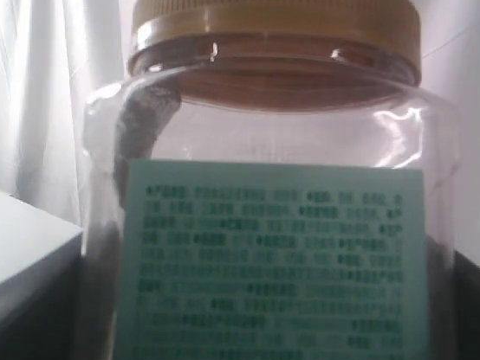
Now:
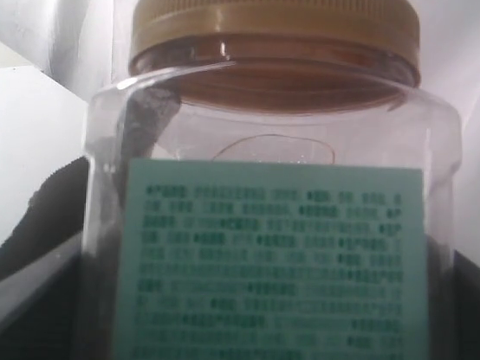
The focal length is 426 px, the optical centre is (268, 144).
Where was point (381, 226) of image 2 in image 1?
moved
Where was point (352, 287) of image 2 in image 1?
moved
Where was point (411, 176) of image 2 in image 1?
moved
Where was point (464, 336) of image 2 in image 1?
on the gripper
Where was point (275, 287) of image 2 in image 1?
moved
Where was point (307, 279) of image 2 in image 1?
moved
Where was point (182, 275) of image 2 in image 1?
moved
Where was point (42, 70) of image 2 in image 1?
[9, 193]
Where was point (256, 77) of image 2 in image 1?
moved
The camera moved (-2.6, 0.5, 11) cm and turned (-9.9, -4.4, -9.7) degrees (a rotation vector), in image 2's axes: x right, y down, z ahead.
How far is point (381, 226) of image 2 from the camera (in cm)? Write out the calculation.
Match in image 1: it moved, so can't triangulate
Depth ≈ 7.9 cm
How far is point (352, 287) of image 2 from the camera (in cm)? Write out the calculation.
Match in image 1: it moved, so can't triangulate
Depth ≈ 7.7 cm
